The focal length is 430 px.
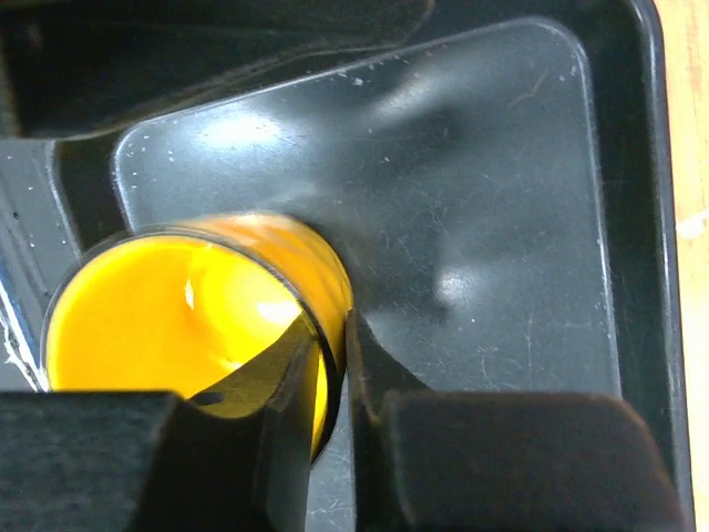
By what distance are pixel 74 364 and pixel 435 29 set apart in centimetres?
17.9

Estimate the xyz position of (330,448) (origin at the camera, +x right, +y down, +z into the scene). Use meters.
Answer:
(-0.011, 0.096, 0.222)

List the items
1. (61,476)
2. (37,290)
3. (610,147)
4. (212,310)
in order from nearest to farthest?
(61,476), (610,147), (212,310), (37,290)

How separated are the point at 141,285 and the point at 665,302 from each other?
0.644ft

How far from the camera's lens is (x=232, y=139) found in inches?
7.53

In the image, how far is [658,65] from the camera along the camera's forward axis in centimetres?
14.0

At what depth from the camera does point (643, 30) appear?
13.9 centimetres

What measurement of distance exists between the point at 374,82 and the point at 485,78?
0.04 m

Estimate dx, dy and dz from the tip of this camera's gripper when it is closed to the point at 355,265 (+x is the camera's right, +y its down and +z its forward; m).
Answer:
(0.008, -0.018, 0.048)

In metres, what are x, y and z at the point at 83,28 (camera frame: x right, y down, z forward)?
(-0.036, -0.031, 0.057)

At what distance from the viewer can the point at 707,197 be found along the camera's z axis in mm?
170

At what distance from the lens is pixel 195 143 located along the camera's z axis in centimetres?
19.4

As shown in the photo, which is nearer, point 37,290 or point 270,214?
point 270,214

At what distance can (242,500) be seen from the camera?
0.06 meters

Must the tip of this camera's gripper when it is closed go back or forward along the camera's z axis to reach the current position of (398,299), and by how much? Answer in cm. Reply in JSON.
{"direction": "forward", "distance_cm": 4.9}

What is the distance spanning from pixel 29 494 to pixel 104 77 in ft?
0.17

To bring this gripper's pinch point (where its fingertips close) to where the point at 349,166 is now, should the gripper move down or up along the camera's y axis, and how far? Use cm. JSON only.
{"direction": "up", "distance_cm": 6.1}

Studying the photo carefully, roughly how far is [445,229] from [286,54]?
0.408ft

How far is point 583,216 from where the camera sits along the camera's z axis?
0.18 metres

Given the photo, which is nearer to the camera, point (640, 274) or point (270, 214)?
point (640, 274)

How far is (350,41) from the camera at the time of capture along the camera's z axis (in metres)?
0.08

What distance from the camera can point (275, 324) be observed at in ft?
0.62

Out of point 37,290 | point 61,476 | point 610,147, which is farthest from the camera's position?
point 37,290

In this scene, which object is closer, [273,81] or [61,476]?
[61,476]

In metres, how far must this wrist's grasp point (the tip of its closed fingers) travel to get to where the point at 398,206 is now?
0.07

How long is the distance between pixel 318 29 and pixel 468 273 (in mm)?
135

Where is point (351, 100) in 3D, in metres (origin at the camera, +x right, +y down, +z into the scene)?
(0.000, -0.068, 0.180)
